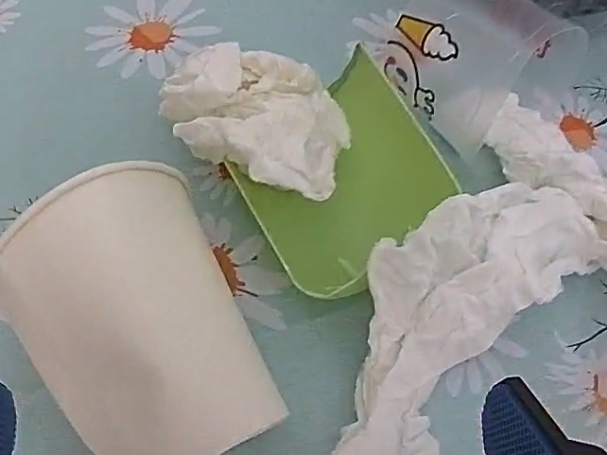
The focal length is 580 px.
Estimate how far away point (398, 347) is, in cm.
19.4
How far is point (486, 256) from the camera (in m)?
0.185
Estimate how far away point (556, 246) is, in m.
0.201
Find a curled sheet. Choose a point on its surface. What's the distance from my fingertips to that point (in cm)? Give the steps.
Where the fingertips would meet: pixel (245, 372), depth ≈ 13.1 cm
Curled sheet: pixel (266, 114), depth ≈ 20.3 cm
Ahead = object depth − fingertip depth = 20.3 − 13.1 = 7.2 cm
Right of the fingertips ≈ 0.7 cm
Down from the fingertips ≈ -7.2 cm
Total distance = √(ahead² + right² + down²) = √(7.2² + 0.7² + (-7.2)²) = 10.2 cm
